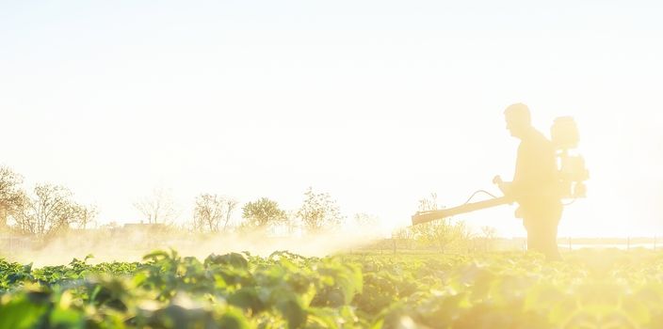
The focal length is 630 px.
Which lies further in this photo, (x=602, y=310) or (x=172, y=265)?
(x=172, y=265)

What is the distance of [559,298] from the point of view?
2109 millimetres

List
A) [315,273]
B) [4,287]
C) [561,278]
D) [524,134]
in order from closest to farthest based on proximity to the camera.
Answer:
1. [315,273]
2. [561,278]
3. [4,287]
4. [524,134]

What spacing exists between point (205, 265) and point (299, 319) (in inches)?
53.8

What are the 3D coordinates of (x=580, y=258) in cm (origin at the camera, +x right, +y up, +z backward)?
(291, -110, -739)

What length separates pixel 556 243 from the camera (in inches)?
351

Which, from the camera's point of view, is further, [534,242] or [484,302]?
[534,242]

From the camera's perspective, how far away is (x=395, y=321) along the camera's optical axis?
2.28 metres

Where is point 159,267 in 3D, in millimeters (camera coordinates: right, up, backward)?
(-1067, -640, -3930)

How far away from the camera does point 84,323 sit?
3.90 feet

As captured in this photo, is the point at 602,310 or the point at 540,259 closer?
the point at 602,310

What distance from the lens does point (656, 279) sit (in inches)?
133

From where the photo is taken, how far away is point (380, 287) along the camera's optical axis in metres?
4.28

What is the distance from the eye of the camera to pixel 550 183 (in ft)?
28.5

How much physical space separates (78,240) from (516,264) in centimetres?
7454

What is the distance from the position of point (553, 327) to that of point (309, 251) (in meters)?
40.3

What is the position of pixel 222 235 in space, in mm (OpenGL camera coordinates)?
(-11787, -7705, -68562)

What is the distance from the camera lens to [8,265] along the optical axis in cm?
1018

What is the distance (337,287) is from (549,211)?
6.02 meters

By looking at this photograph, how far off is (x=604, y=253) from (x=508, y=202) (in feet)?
6.05

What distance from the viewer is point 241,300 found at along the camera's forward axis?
2080mm

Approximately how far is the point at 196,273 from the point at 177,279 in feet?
0.27

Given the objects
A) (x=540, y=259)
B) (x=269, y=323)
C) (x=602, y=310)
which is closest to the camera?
(x=602, y=310)
